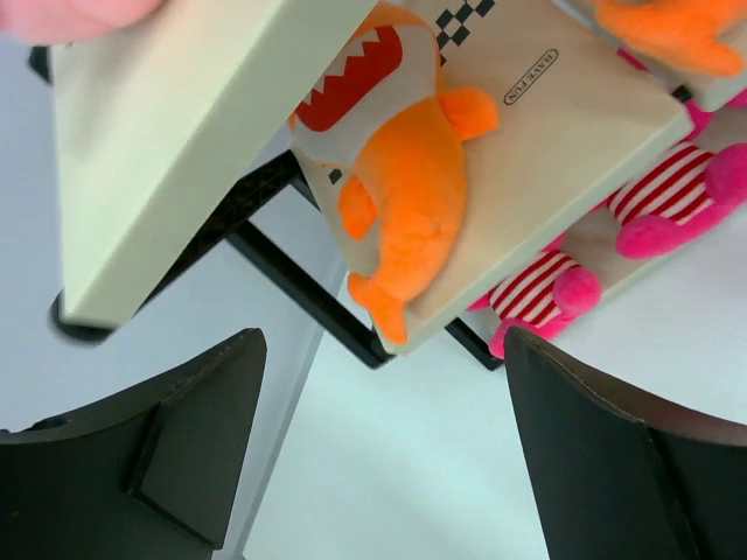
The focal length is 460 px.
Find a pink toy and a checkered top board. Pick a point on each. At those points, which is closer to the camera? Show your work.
Pink toy: pixel (543, 298), depth ≈ 40.2 cm
Checkered top board: pixel (587, 121), depth ≈ 25.9 cm
Compare the depths: 25.9 < 40.2
Closer to the camera: checkered top board
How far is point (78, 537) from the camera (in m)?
0.06
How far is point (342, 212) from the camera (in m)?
0.33
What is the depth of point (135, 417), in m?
0.08
